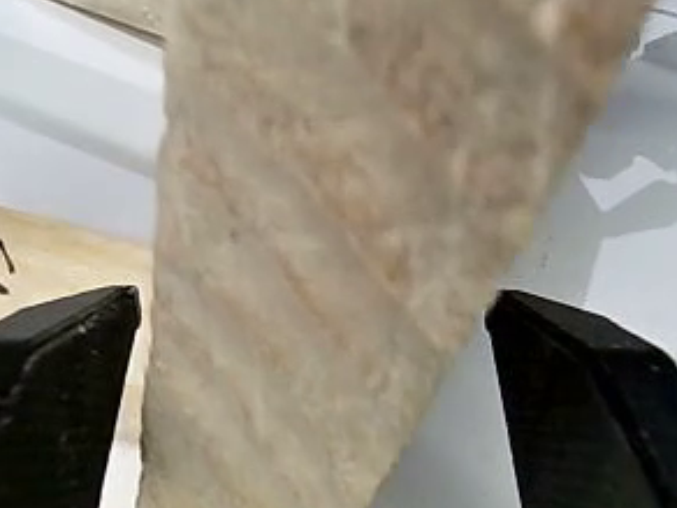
4 centimetres — is the point at (5, 432) closer than that to the camera? Reply YES or NO.
Answer:
NO.
Looking at this photo, what's the depth of the point at (388, 251)? Give it in centimetres.
Answer:
6.4 centimetres.
Estimate depth: the point at (179, 226). Give it in centimetres.
Answer:
7.5 centimetres.
Of the two, the point at (100, 151) and the point at (323, 209), which one is farther back?
Answer:
The point at (100, 151).
